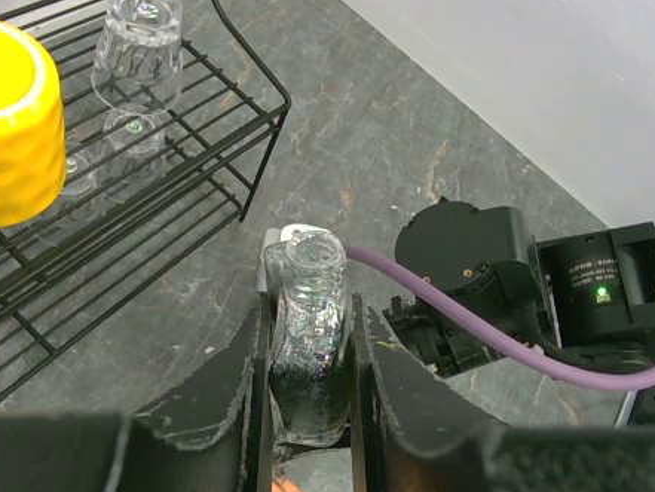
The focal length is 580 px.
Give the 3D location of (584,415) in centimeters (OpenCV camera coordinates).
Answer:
(26.6, 17.5, 60.3)

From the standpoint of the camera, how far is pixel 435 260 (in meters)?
0.300

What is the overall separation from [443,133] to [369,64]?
13.2cm

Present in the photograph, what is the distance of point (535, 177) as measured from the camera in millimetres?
766

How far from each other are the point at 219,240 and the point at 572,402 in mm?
398

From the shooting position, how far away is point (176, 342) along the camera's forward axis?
0.488m

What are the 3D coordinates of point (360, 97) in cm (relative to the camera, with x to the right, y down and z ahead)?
(4.0, -18.4, 71.9)

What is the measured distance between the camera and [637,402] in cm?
63.3

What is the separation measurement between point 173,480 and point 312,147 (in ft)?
2.024

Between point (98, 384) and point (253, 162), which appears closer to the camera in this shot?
point (98, 384)

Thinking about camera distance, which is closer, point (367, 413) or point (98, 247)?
point (367, 413)

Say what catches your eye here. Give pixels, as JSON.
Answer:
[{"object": "glass bottle", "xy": [312, 324]}]

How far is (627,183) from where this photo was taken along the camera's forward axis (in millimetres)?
773

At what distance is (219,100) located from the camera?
25.11 inches

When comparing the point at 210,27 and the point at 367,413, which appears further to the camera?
the point at 210,27

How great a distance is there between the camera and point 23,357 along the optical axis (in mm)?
435

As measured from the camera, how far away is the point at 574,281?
1.112 ft

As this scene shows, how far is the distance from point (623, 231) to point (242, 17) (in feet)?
1.789
